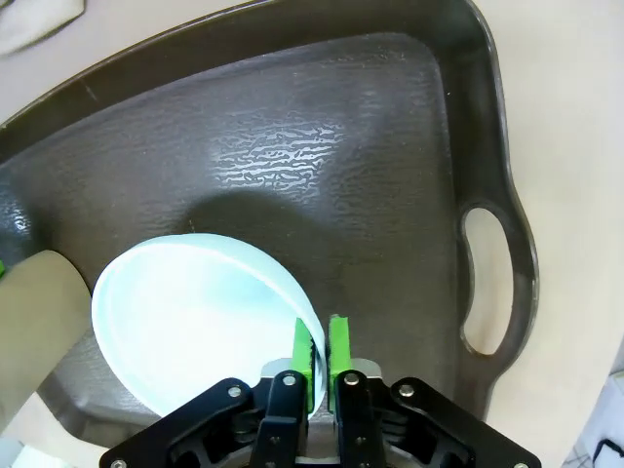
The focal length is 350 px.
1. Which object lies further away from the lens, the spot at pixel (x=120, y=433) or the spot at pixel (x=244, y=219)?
The spot at pixel (x=120, y=433).
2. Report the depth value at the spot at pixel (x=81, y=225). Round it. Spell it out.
Nineteen centimetres.
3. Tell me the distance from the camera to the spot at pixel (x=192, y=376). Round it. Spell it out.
Seventeen centimetres.
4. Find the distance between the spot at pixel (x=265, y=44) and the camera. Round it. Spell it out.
Thirteen centimetres.
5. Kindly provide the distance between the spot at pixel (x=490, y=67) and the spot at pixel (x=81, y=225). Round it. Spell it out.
Twenty-three centimetres.
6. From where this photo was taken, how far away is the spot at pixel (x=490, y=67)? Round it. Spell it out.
Eleven centimetres.
